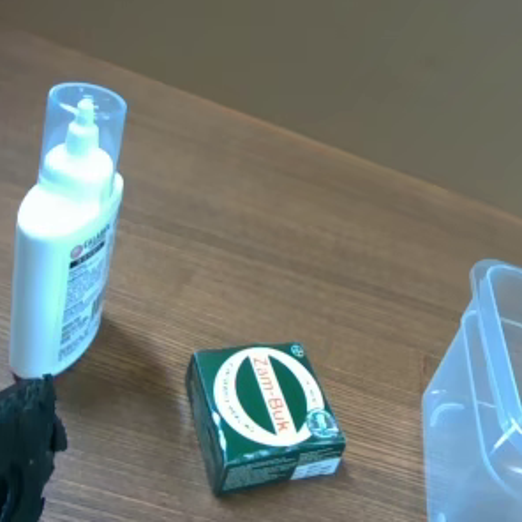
### If the robot was trying to centre the white bottle seen at 71,205, did its aim overshoot to the left?
no

### Where should a robot be, left or right of the white bottle seen at 71,205, to push it away from the side edge of the picture it's nearest?
left

